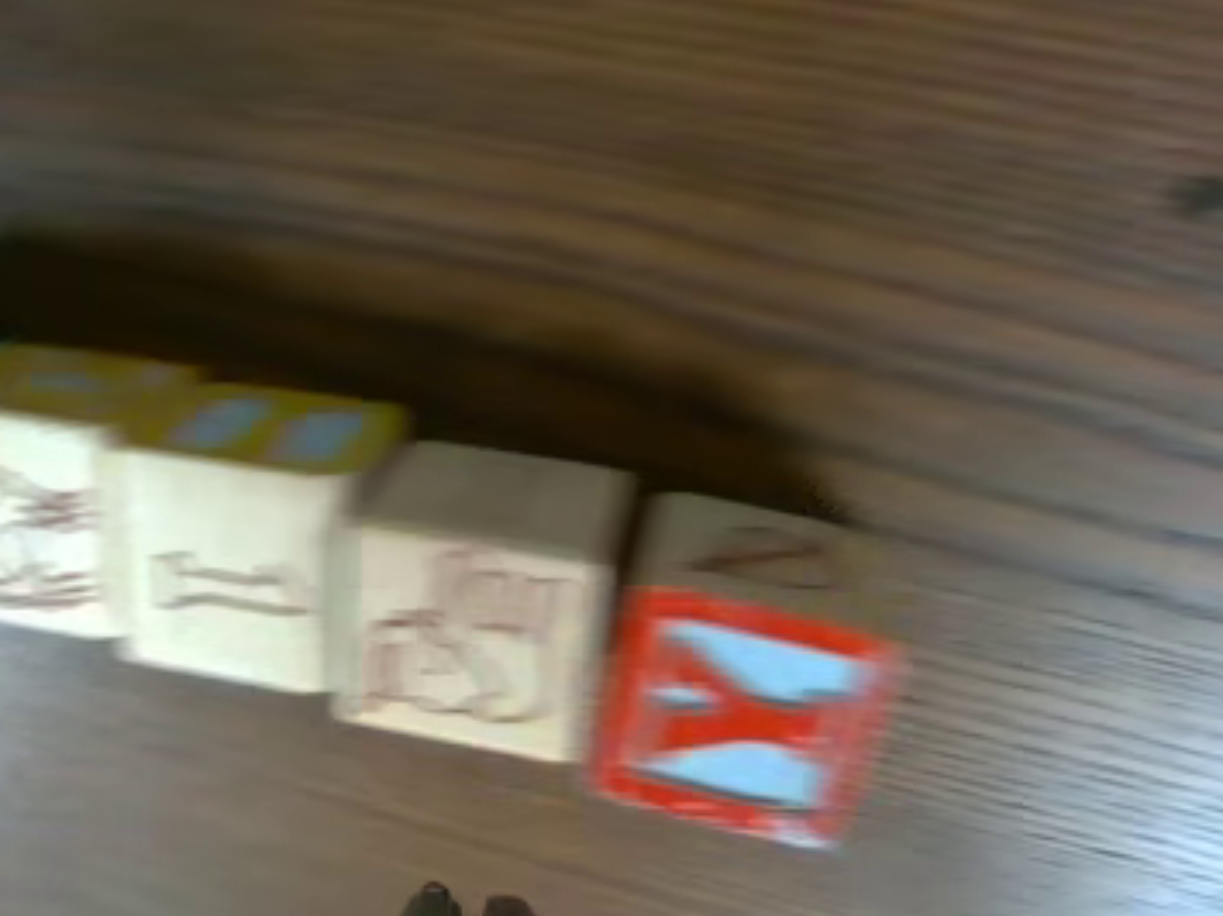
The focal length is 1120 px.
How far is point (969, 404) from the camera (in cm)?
13.9
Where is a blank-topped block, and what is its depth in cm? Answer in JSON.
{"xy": [484, 532], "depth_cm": 13.2}
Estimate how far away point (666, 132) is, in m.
0.14
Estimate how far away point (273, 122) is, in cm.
14.6
